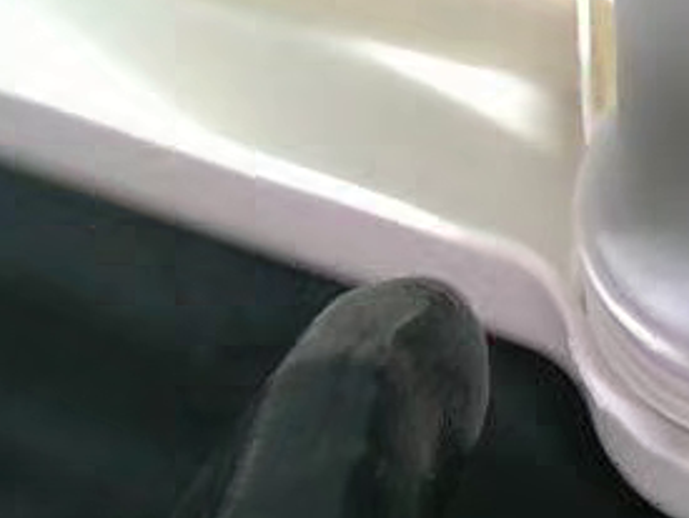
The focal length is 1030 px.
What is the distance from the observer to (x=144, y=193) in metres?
0.20

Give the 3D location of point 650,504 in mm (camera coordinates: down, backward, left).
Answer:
(31, -123, -38)

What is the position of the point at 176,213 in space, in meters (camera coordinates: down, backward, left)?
(-0.008, -0.194, 0.030)

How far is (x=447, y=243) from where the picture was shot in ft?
0.50

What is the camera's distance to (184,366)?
181mm

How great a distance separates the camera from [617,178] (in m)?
0.11

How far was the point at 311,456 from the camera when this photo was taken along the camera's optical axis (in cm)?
6.5

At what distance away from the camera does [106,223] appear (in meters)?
0.20

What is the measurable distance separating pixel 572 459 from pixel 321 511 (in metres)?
0.08

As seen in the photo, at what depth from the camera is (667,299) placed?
0.11 m

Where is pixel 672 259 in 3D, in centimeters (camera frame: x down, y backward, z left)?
(0.0, -10.7, -3.6)

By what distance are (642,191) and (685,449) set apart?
3.2 cm

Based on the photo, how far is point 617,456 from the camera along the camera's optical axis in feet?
0.41

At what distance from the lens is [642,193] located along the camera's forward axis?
4.11 inches
